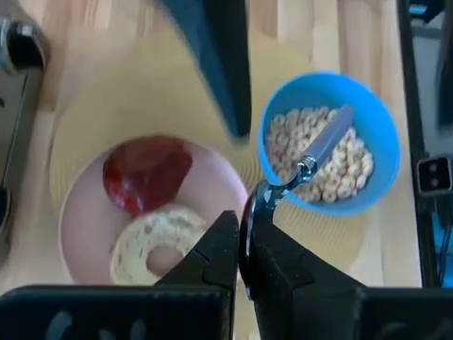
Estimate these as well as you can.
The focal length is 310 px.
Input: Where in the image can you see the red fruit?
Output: 146,175
